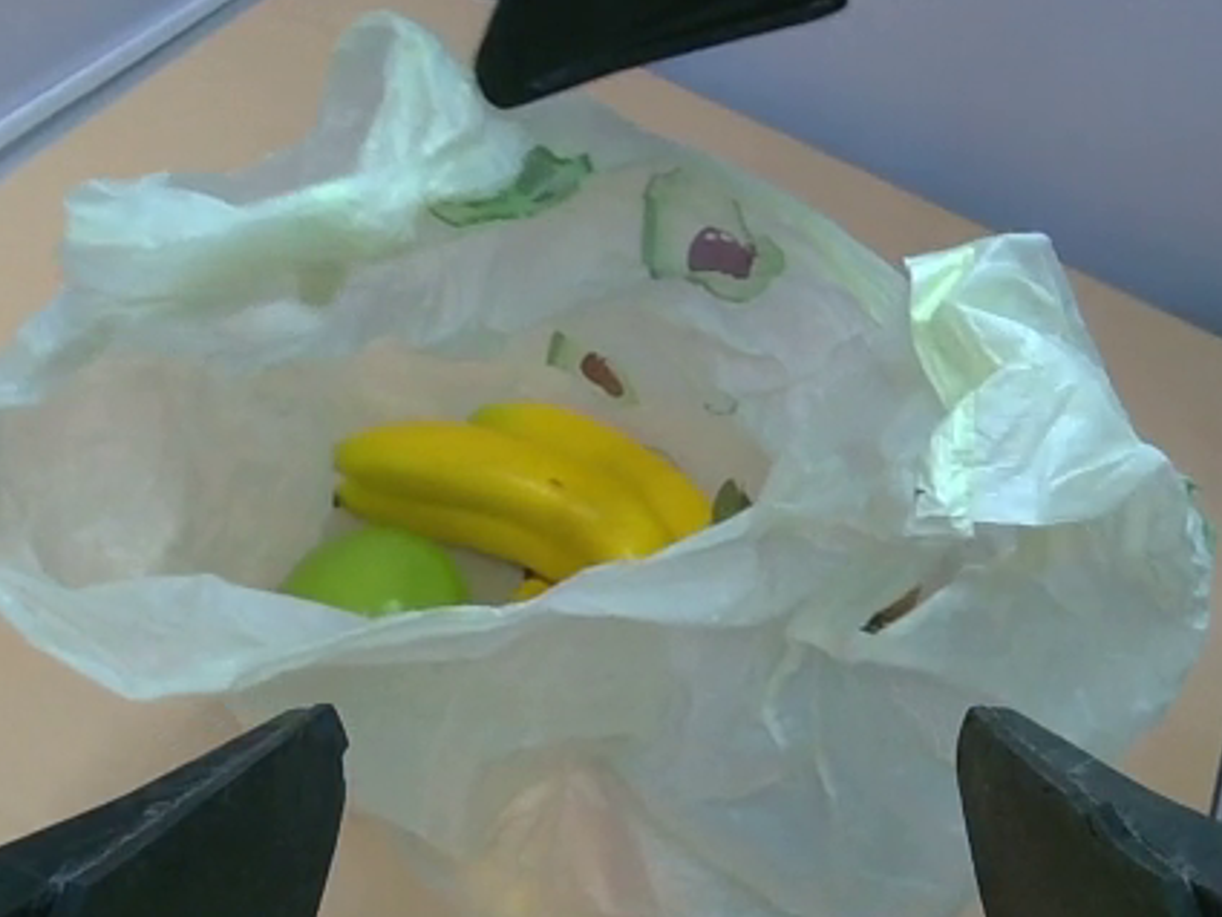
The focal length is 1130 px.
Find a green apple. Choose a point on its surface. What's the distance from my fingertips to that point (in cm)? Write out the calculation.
Where the fingertips would meet: at (649, 727), depth: about 14.9 cm
Green apple: at (373, 575), depth: about 44.6 cm
Ahead = object depth - fingertip depth = 44.6 - 14.9 = 29.7 cm
Right of the fingertips: about -12.1 cm
Down from the fingertips: about -2.8 cm
Distance = sqrt(ahead^2 + right^2 + down^2) = sqrt(29.7^2 + (-12.1)^2 + (-2.8)^2) = 32.2 cm
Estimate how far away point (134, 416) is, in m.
0.348
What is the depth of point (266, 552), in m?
0.447
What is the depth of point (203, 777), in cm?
11.5
